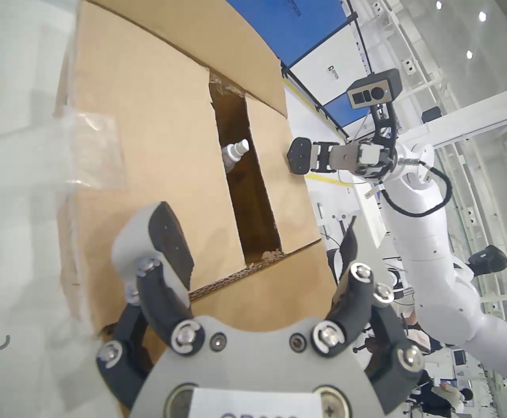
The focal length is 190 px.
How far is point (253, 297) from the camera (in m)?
0.178
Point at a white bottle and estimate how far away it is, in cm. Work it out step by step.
Location: (233, 152)
Edges: (225, 146), (240, 159)
Apparent size = √((240 − 225)² + (159 − 146)²) = 20 px
Real size ≈ 2.6 cm
Depth = focal length × real size ÷ apparent size = 190 × 2.6 ÷ 20 = 24.7 cm
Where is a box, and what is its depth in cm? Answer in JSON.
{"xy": [229, 90], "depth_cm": 24.5}
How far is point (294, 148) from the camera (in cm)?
29.8
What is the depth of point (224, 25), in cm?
23.4
